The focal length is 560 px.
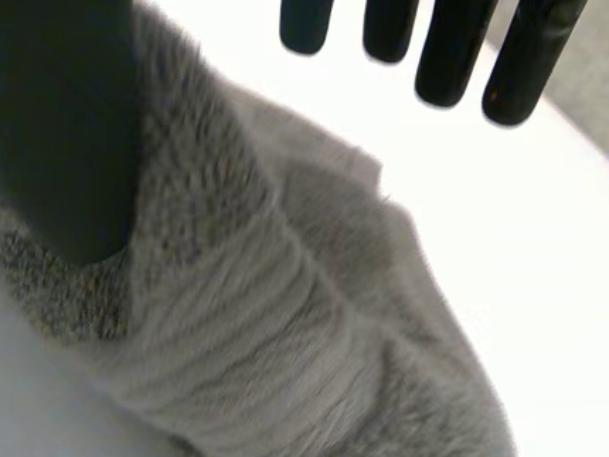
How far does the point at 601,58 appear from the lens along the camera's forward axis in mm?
560

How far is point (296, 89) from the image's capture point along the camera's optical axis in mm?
373

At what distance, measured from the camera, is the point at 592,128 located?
58.9cm

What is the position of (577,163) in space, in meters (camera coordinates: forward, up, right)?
(0.536, 0.063, 0.264)

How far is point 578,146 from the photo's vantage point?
56.4 cm

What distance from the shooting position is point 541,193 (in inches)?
18.19

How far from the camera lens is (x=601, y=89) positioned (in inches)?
22.47

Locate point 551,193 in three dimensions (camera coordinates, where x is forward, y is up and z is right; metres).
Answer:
(0.472, 0.030, 0.210)

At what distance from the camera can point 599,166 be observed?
1.849 ft

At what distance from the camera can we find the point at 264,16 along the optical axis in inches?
15.76
